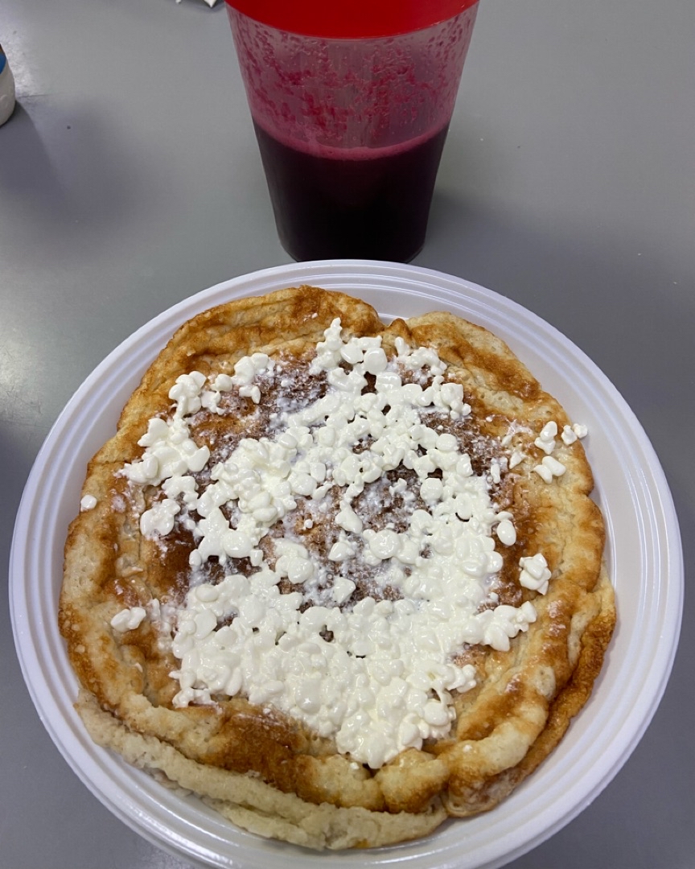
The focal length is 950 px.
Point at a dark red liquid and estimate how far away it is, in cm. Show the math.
Position in the image: (351, 199)
Edges: (270, 197), (430, 199)
Size in the image = √((430 − 270)² + (199 − 197)²) = 160 px
Real size ≈ 6.8 cm
Depth = focal length × real size ÷ size in the image = 950 × 6.8 ÷ 160 = 40.4 cm
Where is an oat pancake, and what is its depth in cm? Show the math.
Position in the image: (337, 569)
Edges: (289, 291), (380, 843)
Size in the image = √((380 − 289)² + (843 − 291)²) = 559 px
Real size ≈ 20.5 cm
Depth = focal length × real size ÷ size in the image = 950 × 20.5 ÷ 559 = 34.8 cm
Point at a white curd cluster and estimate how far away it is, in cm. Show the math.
Position in the image: (423, 563)
Edges: (263, 355), (395, 754)
Size in the image = √((395 − 263)² + (754 − 355)²) = 420 px
Real size ≈ 15.5 cm
Depth = focal length × real size ÷ size in the image = 950 × 15.5 ÷ 420 = 35.1 cm
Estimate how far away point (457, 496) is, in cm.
35.9
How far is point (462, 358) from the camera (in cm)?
38.7
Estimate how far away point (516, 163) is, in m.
0.491
